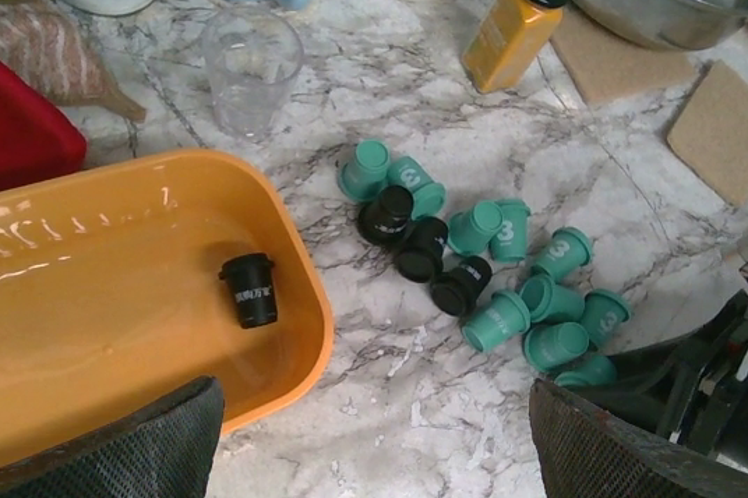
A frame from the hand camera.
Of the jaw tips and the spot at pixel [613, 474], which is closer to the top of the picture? The jaw tips.
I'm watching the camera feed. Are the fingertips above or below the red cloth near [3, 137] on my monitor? Below.
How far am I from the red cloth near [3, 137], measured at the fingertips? About 31.9 centimetres.
